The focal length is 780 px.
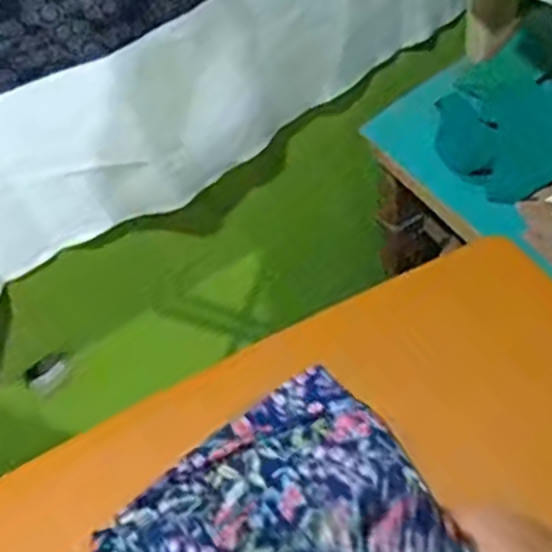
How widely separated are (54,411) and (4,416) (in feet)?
0.230

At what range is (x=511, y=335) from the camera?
0.743 metres

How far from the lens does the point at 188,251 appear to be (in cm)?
116.7

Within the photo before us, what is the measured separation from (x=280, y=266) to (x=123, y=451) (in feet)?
1.536

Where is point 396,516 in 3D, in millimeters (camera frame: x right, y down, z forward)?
(76, 150, 473)

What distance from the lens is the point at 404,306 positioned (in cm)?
79.2

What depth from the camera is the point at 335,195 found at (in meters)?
1.148

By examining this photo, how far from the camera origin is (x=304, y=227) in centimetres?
117.9

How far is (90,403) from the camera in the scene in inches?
46.73

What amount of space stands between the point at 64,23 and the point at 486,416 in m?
0.550

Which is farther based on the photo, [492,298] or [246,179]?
[246,179]

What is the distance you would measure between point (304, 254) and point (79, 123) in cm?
44.8

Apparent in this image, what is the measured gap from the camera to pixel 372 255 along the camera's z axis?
1.204 meters

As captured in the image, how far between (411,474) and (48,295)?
63.2 centimetres

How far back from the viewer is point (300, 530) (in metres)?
0.611

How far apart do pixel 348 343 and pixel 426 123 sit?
1.114 feet

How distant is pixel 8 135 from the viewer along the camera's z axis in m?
0.829

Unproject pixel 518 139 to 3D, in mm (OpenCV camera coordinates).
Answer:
(301, -168, 947)

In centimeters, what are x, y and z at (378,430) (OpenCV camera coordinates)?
(8.7, 13.0, 64.7)
